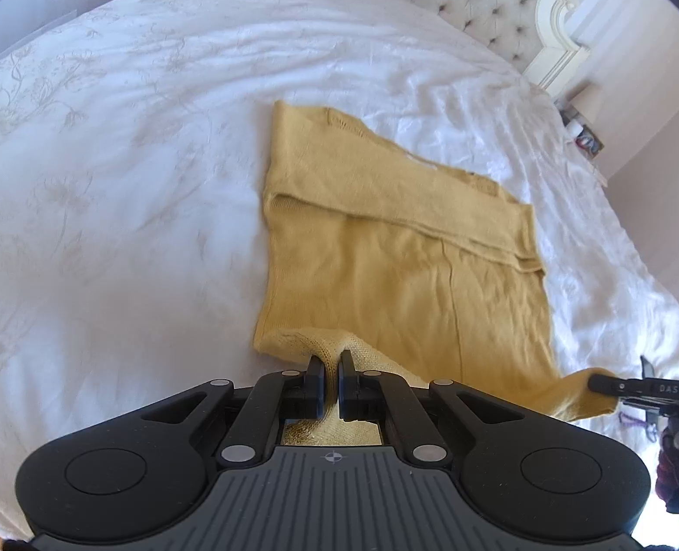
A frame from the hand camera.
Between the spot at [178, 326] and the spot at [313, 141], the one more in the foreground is the spot at [178, 326].
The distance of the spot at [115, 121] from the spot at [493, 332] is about 18.4 in.
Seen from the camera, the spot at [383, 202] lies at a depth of 13.5 in.
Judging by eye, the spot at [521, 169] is 22.8 in from the camera.
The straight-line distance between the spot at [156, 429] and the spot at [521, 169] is 28.3 in.
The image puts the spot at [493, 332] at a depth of 12.6 in.
